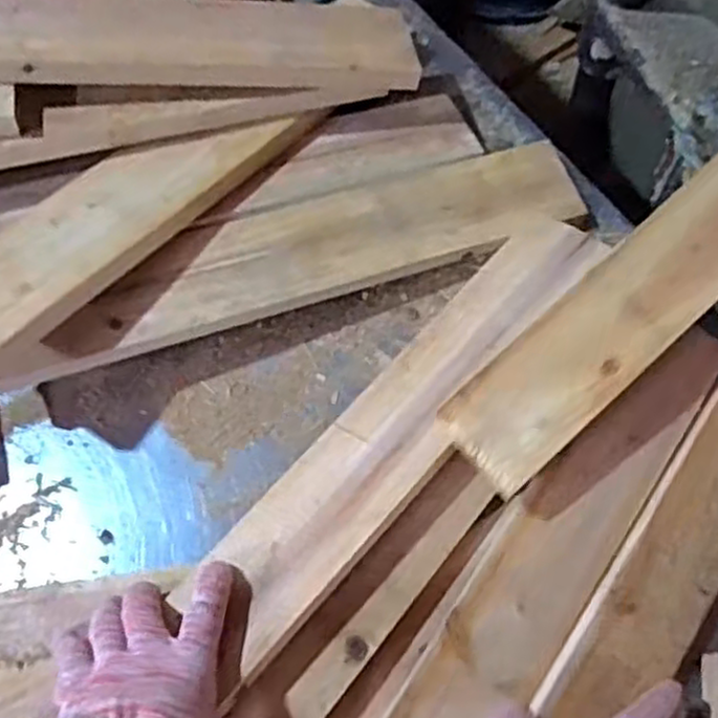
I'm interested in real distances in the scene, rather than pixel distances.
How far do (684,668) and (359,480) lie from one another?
0.276 meters

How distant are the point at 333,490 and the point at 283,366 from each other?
0.150 metres

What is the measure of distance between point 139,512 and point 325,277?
0.237m

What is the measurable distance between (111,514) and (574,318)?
0.372 metres

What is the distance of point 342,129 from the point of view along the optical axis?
2.341 feet

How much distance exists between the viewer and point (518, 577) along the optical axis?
0.519 m

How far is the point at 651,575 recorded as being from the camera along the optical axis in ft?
1.681

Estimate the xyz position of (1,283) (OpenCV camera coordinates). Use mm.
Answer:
(-240, -44, 566)

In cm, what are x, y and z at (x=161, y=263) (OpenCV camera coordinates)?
(-14.5, -6.4, 61.9)

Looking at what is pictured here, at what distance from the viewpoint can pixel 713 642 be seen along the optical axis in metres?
0.527

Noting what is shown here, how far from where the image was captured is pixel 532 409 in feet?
1.729

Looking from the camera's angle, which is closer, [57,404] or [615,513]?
[615,513]

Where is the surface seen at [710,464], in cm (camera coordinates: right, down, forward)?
(26.5, 8.0, 55.0)

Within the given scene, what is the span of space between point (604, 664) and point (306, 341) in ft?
1.145

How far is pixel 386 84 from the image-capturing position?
2.245ft

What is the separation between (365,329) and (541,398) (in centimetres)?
18.6

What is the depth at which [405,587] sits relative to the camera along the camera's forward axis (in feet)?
1.688

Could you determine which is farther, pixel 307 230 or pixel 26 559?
pixel 307 230

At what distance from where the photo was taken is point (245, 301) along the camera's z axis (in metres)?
0.632

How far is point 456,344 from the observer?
57.2 cm
